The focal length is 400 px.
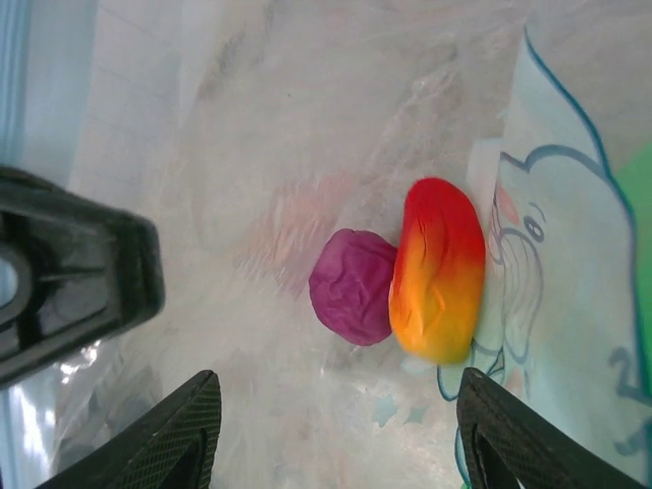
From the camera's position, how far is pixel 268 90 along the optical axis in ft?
1.389

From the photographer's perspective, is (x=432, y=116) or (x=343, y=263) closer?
(x=343, y=263)

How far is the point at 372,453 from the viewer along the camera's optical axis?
0.295 metres

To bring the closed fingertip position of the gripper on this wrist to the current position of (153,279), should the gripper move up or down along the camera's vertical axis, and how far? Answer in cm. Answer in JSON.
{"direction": "up", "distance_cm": 3.0}

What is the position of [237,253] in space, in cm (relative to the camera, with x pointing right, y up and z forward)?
(-9.5, -0.8, 41.3)

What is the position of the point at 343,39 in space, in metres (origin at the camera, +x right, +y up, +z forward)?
(0.013, 0.193, 0.372)

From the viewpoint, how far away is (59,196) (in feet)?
0.190

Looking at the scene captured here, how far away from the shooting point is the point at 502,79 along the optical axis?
0.917 ft

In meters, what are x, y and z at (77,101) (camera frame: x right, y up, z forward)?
(-0.328, 0.187, 0.513)

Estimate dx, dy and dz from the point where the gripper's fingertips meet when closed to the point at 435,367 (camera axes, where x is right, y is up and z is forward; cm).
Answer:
(7.2, -5.1, 18.3)

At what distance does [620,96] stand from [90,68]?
1.887 ft

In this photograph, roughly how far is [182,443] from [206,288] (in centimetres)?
37.5

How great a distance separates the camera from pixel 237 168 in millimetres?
434

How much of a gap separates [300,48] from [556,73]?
248mm

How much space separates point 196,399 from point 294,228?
0.297 metres

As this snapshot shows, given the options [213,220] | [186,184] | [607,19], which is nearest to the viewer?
[607,19]

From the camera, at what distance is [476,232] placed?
24.0cm

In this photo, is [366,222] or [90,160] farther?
[90,160]

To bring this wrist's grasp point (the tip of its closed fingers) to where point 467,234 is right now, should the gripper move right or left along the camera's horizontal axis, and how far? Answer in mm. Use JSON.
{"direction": "right", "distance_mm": 76}

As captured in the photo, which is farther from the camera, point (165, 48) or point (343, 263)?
point (165, 48)

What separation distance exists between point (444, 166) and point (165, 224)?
35.8cm

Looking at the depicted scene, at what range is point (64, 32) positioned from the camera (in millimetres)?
478

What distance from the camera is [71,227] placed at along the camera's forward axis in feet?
0.183

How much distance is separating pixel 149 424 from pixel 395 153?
288 mm

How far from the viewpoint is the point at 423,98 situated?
1.031 feet

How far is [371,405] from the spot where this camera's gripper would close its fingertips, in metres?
0.226

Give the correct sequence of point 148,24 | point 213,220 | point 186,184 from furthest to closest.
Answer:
point 148,24 > point 186,184 > point 213,220
